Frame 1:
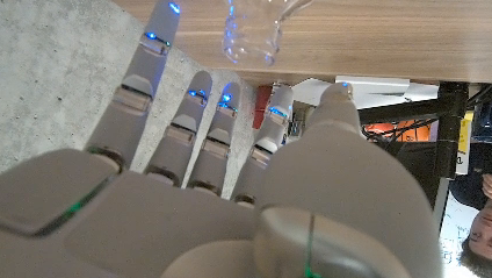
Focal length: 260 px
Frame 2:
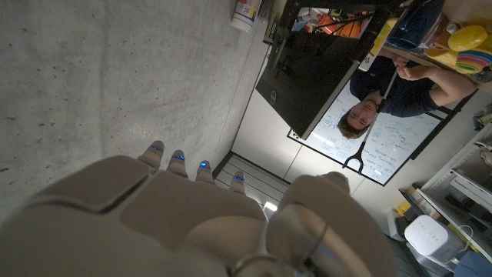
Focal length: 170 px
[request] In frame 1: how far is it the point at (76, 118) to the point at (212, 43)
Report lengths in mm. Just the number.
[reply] 256
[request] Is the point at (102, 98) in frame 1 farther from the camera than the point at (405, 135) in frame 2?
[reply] No.
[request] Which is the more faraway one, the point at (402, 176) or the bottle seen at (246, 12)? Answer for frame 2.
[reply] point at (402, 176)
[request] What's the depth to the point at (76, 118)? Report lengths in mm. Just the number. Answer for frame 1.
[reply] 369
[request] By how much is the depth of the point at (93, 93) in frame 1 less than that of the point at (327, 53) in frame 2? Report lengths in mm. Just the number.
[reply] 264
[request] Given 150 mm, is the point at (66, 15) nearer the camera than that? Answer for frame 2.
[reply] No.
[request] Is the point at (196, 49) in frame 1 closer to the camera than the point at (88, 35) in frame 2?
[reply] No.
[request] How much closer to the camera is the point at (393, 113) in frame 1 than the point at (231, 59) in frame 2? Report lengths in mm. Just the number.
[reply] 534
